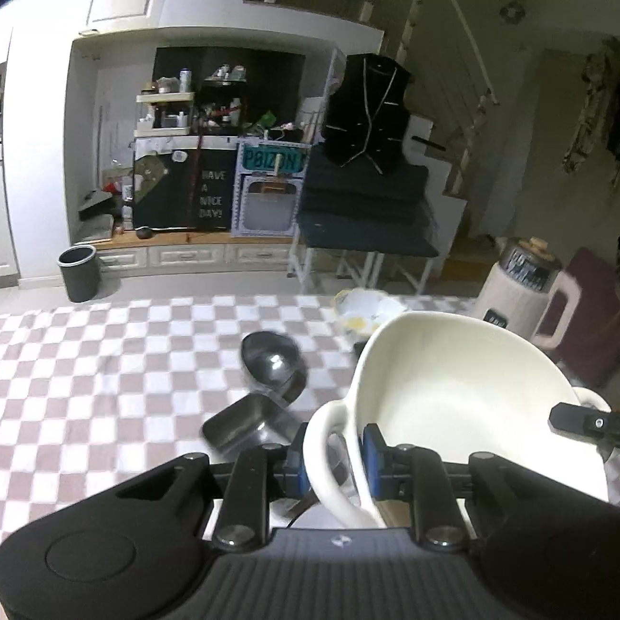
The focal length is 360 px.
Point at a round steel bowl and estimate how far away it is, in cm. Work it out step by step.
Pixel: (273, 365)
Endpoints: (241, 351), (307, 376)
Apparent span = sqrt((307 - 241)^2 + (376 - 351)^2) = 71 px
Real span: about 10.4 cm
Depth = focal length * real span / apparent span = 360 * 10.4 / 71 = 52.7 cm
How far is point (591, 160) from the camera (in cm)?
177.5
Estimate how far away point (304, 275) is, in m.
1.946
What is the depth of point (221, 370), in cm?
49.2
